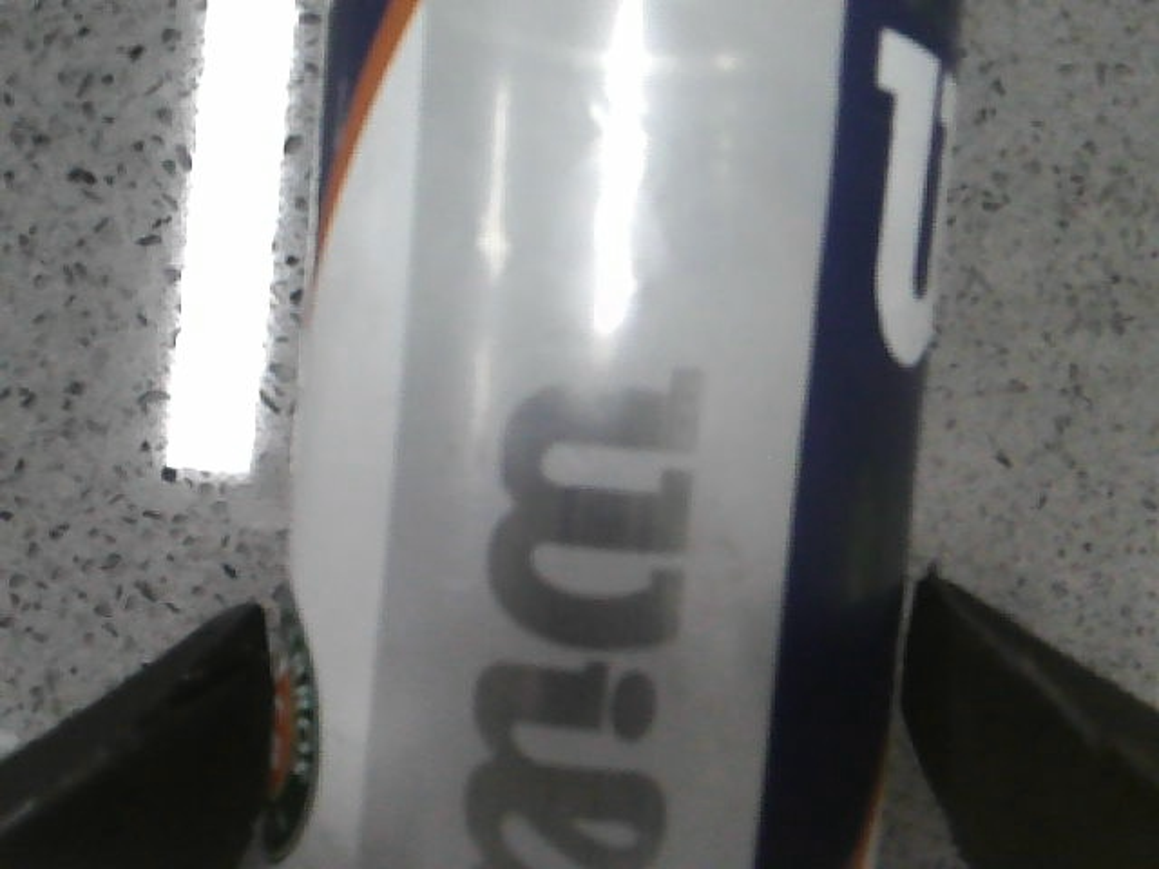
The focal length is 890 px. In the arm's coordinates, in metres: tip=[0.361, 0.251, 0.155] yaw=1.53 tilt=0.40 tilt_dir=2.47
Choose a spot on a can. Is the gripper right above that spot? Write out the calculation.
Can: pixel (622, 326)
Spot straight below the gripper: (596, 658)
Offset right in the image ≈ -0.008 m, after correcting for the viewing angle (in raw pixels, the point is right of the landing spot)
Offset up in the image ≈ 0.041 m
Image right, in the arm's axes = (cos(yaw), sin(yaw)) = (cos(1.53), sin(1.53)) = (0.041, 0.999)
Image up, in the arm's axes = (-sin(yaw), cos(yaw)) = (-0.999, 0.041)
Move = offset right × image right + offset up × image up = -0.008 × (0.041, 0.999) + 0.041 × (-0.999, 0.041) = (-0.041, -0.006) m
Target = tip + move = (0.361, 0.251) + (-0.041, -0.006) = (0.320, 0.245) m
Length of the move = √((-0.041)² + (-0.006)²) = 0.041 m
Lined up (within 0.02 m)? 0.041 ≥ 0.02, so no
